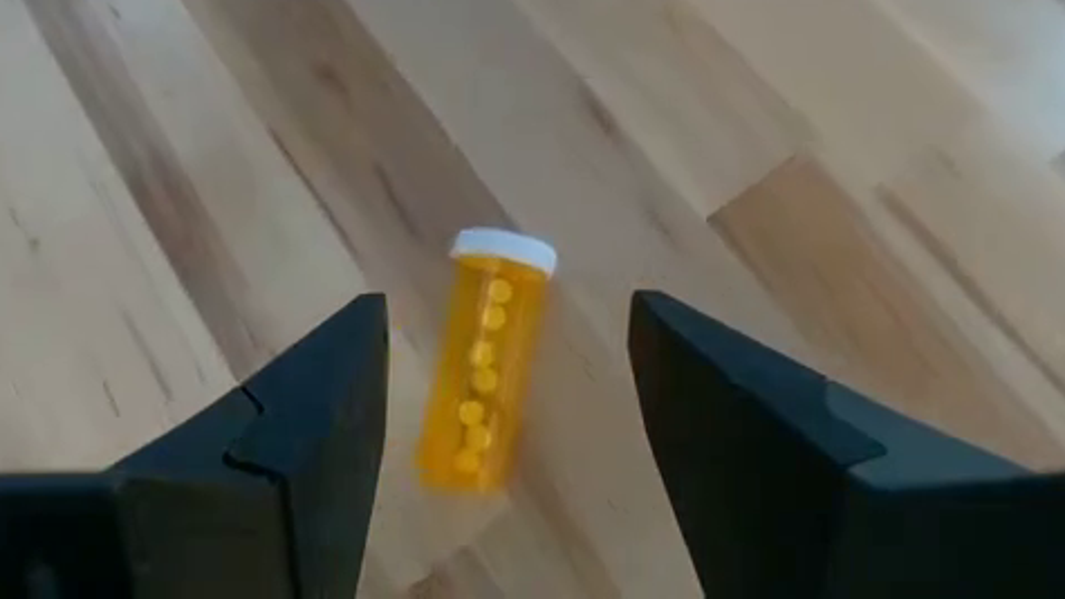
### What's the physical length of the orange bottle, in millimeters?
68 millimeters

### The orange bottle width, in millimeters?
24 millimeters

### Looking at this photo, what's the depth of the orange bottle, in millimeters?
187 millimeters

